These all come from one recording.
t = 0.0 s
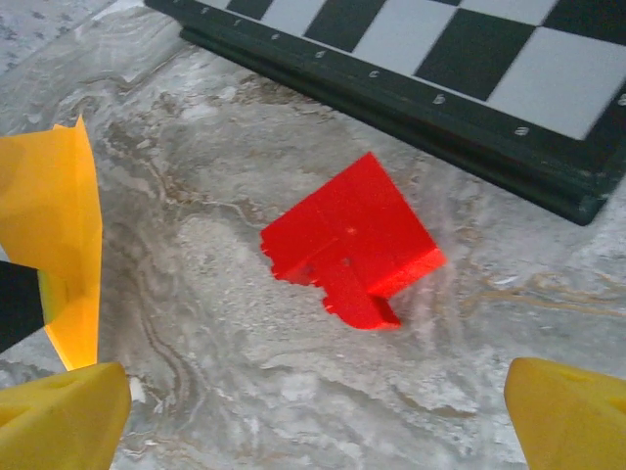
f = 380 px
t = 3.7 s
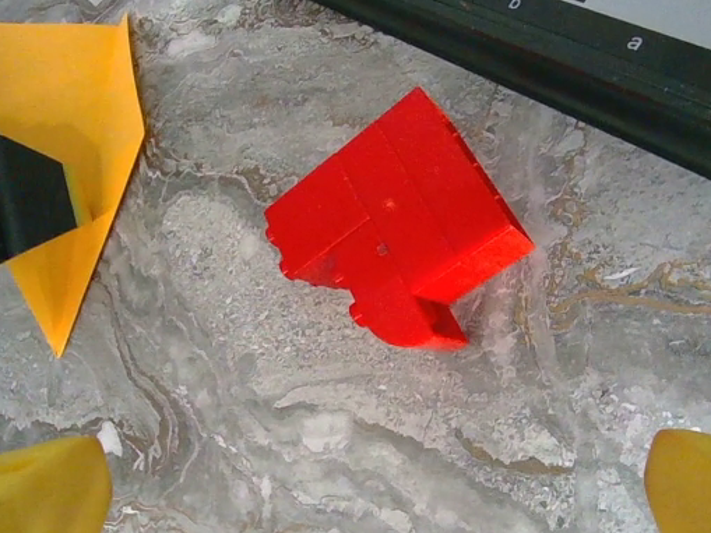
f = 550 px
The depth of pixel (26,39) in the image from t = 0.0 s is 19.6 in.
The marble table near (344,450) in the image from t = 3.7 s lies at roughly 8.4 in from the camera.
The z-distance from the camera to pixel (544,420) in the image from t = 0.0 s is 3.1 in.
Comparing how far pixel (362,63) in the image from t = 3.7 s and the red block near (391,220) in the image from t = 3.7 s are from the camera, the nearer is the red block near (391,220) in the image from t = 3.7 s.
